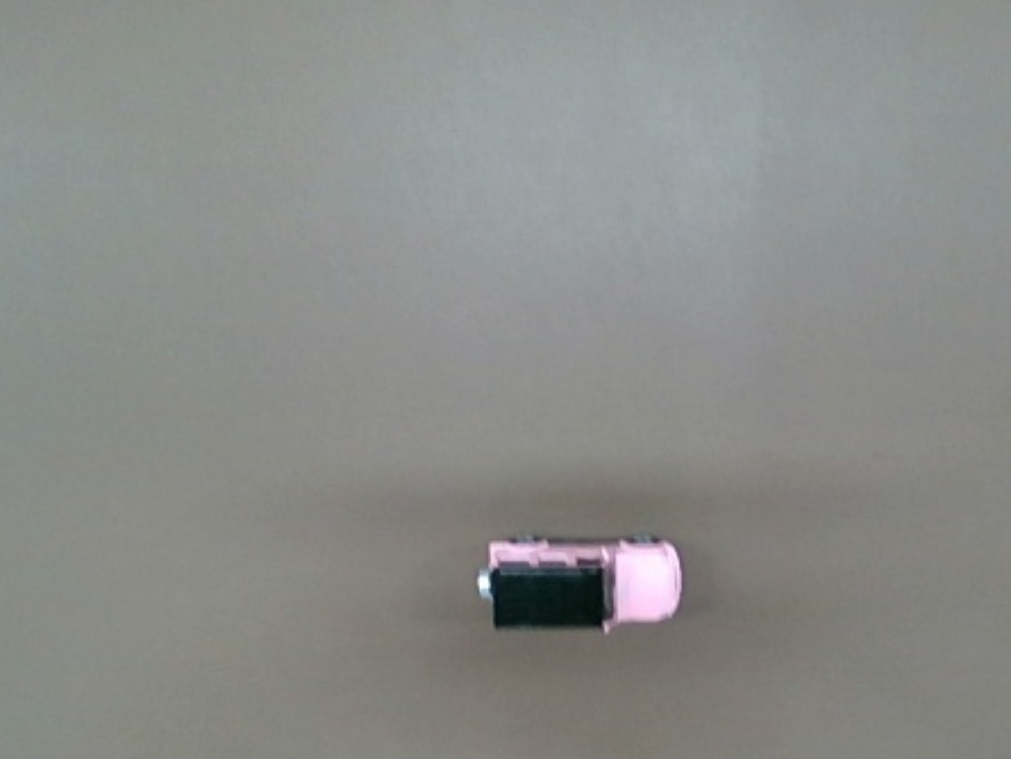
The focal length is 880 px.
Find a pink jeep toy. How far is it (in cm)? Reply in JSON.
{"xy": [541, 580], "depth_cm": 55.7}
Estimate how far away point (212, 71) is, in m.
0.546
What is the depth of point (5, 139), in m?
0.560
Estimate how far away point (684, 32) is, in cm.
53.1
